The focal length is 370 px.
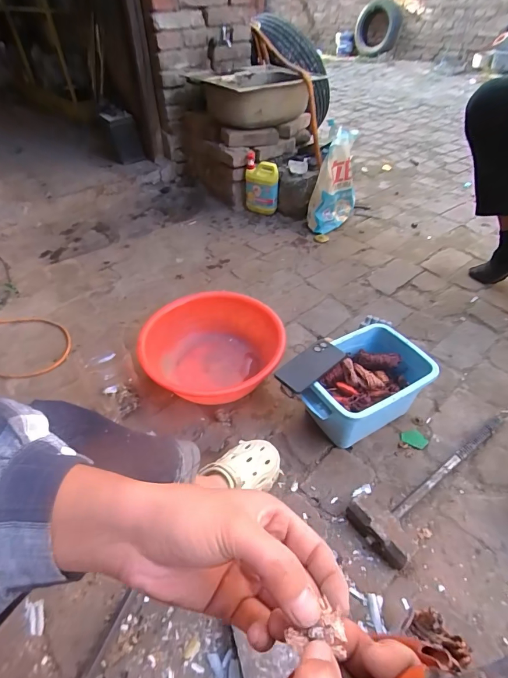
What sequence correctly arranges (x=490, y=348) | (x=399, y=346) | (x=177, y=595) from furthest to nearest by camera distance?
(x=490, y=348), (x=399, y=346), (x=177, y=595)

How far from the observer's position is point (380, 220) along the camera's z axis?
1540mm

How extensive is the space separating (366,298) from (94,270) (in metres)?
1.003

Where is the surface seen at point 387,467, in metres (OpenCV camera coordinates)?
(0.283, 0.272, 0.780)

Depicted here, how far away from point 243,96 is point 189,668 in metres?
1.662

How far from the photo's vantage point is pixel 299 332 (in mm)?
1082

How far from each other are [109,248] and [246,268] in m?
0.589

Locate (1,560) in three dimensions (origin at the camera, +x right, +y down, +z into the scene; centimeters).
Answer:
(-15.2, 13.3, 22.1)

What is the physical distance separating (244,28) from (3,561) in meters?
1.997

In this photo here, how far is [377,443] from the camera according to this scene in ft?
2.686

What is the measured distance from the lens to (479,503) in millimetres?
713

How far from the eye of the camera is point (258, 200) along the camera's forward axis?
5.191 feet

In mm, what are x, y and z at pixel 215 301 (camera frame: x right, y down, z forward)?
(-110, -105, 1049)

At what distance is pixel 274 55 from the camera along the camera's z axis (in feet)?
5.446

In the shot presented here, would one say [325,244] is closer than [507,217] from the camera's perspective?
No

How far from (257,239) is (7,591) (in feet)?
4.459

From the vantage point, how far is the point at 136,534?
20.5 cm

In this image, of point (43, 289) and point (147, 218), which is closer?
point (43, 289)

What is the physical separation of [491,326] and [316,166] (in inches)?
36.12

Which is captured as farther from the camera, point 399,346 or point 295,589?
point 399,346

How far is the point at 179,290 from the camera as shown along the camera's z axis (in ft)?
4.216

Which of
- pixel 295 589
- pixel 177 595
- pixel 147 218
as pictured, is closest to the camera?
pixel 295 589

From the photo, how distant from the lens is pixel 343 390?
0.807 metres
